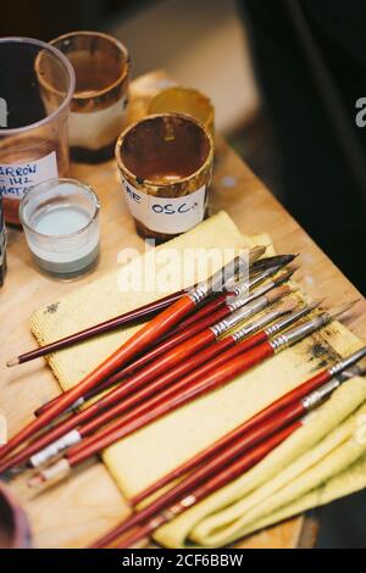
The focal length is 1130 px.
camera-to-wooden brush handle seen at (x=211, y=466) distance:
71cm
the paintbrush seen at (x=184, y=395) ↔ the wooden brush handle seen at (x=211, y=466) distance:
5cm
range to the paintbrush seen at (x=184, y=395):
74cm
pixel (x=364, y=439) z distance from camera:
73cm
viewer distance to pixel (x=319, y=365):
76cm
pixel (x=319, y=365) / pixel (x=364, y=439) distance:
6cm
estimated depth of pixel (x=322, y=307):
80cm
